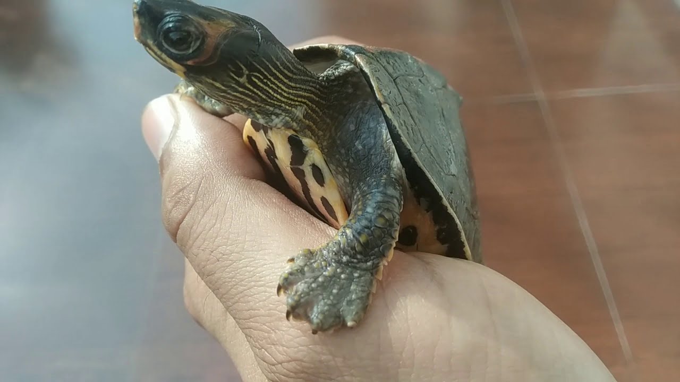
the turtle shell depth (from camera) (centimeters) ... 19.3
